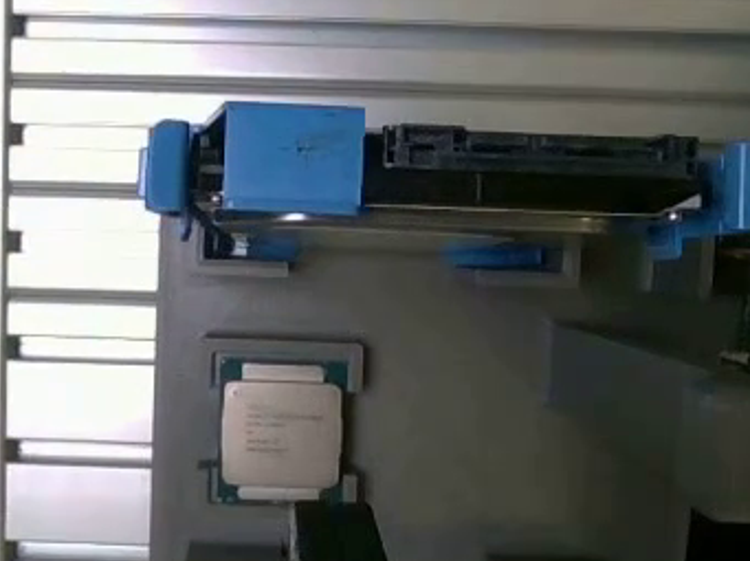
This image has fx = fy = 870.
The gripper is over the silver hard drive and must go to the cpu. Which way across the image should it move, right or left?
left
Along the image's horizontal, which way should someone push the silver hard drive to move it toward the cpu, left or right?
left
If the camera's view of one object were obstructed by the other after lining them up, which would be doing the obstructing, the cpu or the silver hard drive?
the silver hard drive
